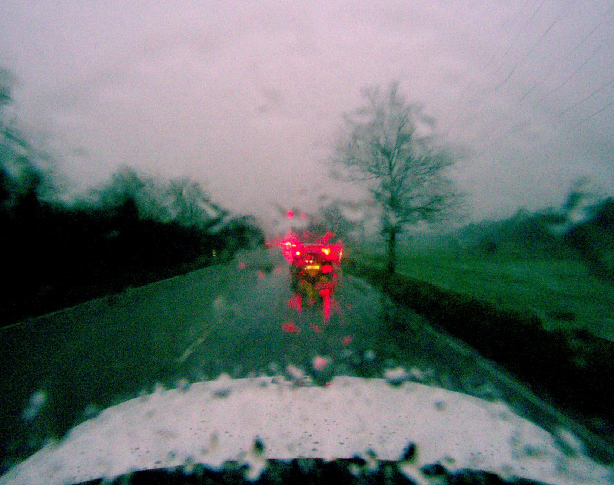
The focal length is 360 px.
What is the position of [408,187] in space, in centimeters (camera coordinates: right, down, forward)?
(711, -381, 2553)

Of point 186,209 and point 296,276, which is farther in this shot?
point 186,209

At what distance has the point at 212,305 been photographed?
8.69 m

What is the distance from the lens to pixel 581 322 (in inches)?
781

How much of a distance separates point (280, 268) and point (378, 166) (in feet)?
55.6

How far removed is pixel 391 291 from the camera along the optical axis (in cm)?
1094

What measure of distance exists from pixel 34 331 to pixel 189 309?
2.88 m

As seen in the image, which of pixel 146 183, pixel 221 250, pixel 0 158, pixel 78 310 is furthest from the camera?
pixel 221 250

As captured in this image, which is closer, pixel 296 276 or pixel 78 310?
pixel 78 310

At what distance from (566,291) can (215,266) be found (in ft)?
100

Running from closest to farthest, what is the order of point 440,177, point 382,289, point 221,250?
point 382,289, point 440,177, point 221,250

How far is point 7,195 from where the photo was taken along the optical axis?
12.9m

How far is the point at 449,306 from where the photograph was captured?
773 cm

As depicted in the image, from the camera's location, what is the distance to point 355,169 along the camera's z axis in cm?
2547

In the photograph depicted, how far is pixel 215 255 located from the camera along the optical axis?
26.8m

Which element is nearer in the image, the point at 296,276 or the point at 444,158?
the point at 296,276

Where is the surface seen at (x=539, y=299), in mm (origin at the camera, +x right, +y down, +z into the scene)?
(17651, 4274, 27952)

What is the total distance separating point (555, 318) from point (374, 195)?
1374 centimetres

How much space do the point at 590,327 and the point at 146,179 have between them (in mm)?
27690

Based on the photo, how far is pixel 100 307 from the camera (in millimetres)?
8728

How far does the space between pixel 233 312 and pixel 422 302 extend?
4.35 meters

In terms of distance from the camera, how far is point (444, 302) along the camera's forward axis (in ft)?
26.4

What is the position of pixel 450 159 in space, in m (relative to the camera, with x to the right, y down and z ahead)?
(9.50, -5.45, 24.20)
